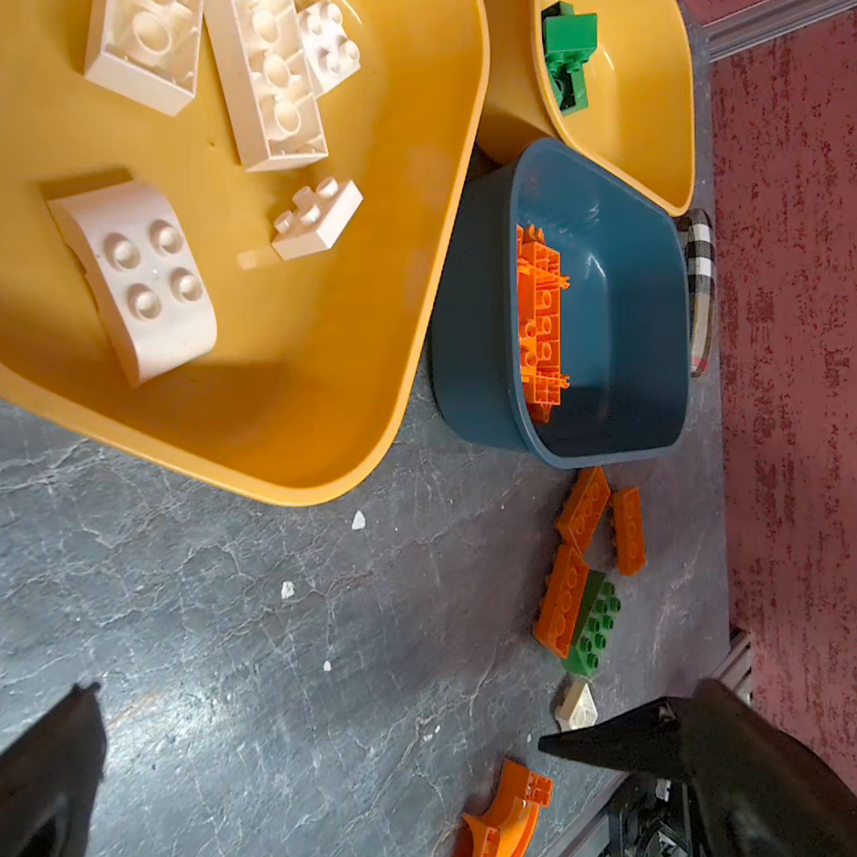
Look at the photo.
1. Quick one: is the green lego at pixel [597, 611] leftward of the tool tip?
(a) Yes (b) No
(b)
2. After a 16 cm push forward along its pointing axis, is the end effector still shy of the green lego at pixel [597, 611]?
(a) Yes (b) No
(a)
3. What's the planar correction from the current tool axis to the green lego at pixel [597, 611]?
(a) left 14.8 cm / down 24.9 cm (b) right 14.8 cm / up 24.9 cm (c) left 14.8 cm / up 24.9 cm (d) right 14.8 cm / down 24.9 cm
(d)
